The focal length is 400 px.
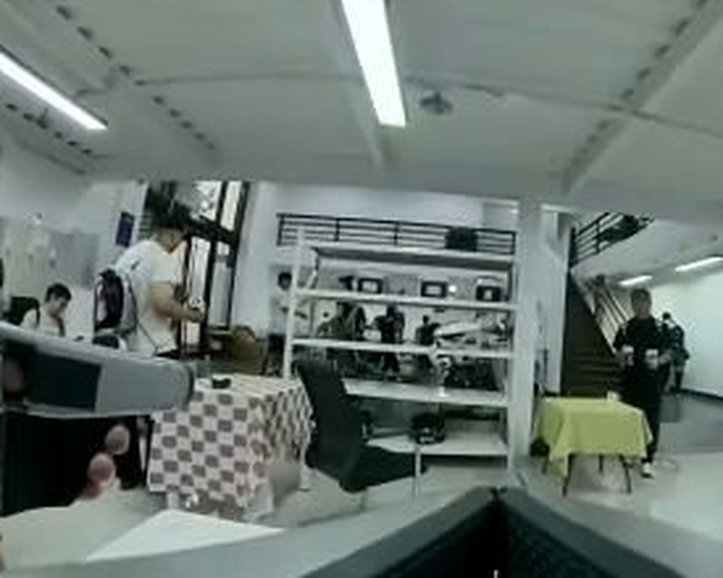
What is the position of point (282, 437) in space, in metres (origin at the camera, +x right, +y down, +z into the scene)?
(-0.491, 0.859, 2.369)

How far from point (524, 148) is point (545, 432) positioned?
2596 millimetres

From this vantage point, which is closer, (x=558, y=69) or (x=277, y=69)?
(x=558, y=69)

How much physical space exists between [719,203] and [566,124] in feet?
8.178

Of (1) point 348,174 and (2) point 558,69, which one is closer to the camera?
(2) point 558,69

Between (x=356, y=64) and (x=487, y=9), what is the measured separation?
2.870ft

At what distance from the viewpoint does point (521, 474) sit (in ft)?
10.039

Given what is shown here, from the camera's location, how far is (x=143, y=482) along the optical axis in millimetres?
2726

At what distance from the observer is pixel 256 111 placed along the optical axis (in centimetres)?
367.8

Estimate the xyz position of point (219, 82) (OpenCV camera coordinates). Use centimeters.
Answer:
(-121.7, -164.0, 320.1)

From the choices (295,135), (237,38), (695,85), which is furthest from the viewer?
(295,135)

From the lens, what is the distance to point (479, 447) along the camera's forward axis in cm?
340.2

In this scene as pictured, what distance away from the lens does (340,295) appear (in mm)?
3569

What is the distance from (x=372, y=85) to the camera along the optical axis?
91.41 inches

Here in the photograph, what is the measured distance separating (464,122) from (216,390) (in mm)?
2734

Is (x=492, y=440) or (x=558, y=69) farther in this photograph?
(x=492, y=440)

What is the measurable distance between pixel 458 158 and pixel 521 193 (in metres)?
0.772

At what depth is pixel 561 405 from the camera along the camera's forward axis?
275.1cm

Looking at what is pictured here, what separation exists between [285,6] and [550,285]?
15.546 ft

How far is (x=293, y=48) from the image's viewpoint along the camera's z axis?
8.795ft

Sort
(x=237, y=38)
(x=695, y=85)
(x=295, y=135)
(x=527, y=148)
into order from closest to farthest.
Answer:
(x=695, y=85)
(x=237, y=38)
(x=527, y=148)
(x=295, y=135)

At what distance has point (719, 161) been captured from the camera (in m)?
2.588

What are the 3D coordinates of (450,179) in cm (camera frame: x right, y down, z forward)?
(90.7, -117.8, 416.2)
